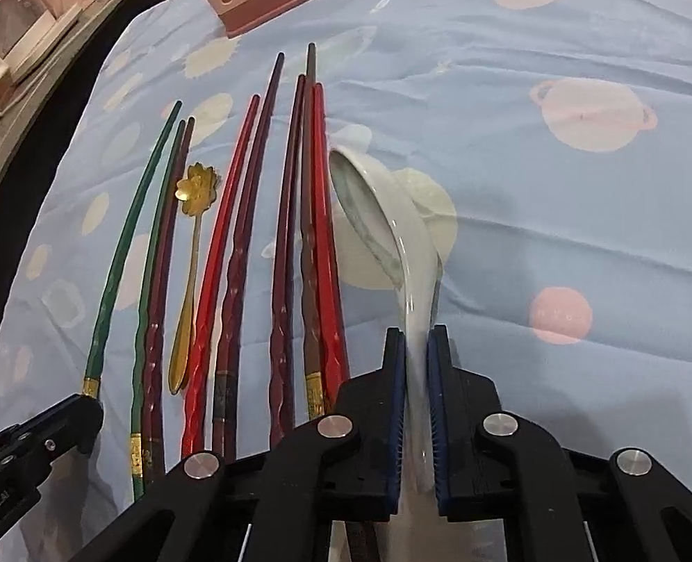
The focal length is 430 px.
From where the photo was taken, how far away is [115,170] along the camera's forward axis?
0.29 meters

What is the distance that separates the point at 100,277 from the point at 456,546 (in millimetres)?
235

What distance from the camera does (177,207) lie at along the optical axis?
0.744 ft

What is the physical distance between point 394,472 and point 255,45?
30.0cm

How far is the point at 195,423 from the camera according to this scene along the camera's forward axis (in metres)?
0.16

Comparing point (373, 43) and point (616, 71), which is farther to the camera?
point (373, 43)

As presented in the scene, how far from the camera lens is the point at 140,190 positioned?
25.5 centimetres

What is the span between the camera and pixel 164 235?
0.721ft

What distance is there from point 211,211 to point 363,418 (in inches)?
6.24

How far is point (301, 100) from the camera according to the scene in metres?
0.22

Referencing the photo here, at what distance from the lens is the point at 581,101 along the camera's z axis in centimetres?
14.5

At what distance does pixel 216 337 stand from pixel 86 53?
1.967 ft

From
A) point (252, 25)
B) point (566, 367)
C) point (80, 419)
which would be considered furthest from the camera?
point (252, 25)

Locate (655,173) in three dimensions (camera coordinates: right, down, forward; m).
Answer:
(0.109, -0.036, 0.120)

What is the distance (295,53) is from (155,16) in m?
0.39

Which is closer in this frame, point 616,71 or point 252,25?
point 616,71

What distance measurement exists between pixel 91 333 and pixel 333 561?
18.2cm

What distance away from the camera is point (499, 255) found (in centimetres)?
13.6

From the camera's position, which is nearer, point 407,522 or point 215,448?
point 407,522

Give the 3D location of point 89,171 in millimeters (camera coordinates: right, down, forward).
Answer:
(-225, -85, 315)

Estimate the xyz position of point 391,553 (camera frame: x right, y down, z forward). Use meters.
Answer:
(0.010, 0.084, 0.112)

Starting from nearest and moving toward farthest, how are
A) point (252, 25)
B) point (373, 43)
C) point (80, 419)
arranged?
point (80, 419) < point (373, 43) < point (252, 25)

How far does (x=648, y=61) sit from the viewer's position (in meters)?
0.14
